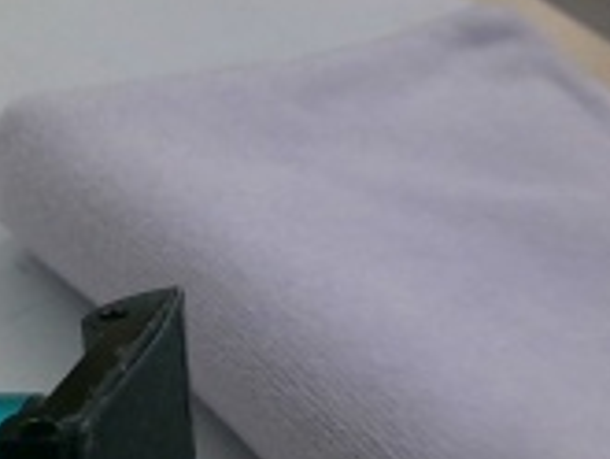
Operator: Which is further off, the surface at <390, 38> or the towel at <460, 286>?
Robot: the surface at <390, 38>
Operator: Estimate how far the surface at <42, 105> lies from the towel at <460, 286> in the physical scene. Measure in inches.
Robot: 3.8 inches
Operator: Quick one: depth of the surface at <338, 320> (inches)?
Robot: 5.7 inches
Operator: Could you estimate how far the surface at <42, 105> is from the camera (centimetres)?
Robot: 17.3 centimetres
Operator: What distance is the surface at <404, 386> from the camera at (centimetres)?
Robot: 13.6 centimetres
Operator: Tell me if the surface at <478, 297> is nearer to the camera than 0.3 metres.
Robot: yes
